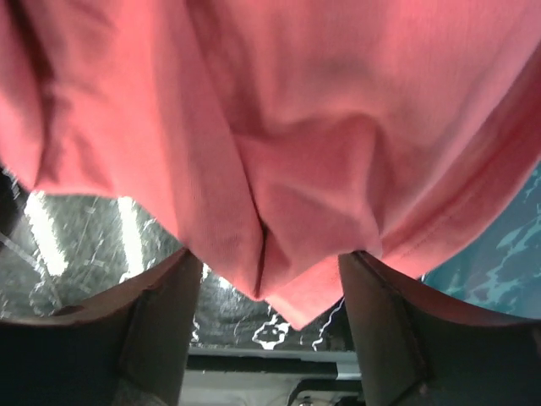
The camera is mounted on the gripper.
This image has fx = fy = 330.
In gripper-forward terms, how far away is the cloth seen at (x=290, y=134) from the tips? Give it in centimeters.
1.5
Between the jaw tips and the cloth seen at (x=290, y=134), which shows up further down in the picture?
the jaw tips
